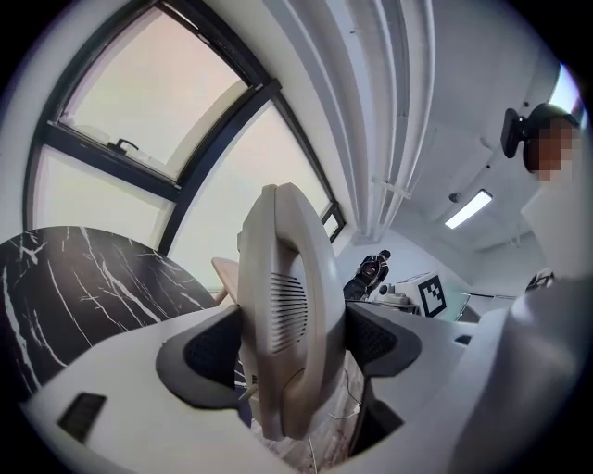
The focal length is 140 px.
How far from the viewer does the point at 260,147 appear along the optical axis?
90.2 centimetres

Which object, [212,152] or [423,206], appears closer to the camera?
[212,152]

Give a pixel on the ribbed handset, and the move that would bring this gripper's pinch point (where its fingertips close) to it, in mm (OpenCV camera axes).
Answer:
(282, 305), offset (-17, 0, -10)

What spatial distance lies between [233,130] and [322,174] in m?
1.076

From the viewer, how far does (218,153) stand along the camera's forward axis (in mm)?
642

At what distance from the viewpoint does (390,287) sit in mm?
198

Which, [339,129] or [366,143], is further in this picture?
[366,143]

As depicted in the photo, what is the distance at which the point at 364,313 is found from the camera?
0.081 meters

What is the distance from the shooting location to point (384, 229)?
7.176 ft

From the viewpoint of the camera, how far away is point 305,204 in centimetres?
10.6

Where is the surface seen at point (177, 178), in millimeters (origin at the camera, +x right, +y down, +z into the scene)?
(-647, -322, 607)

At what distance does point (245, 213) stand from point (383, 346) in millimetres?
1185

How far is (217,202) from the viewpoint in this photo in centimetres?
90.1

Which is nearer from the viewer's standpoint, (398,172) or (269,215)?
(269,215)

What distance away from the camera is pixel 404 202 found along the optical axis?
310.6 cm

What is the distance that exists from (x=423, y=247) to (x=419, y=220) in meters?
0.714

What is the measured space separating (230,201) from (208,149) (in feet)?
1.385

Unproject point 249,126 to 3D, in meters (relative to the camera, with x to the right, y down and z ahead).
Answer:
(-0.291, -0.718, 0.750)
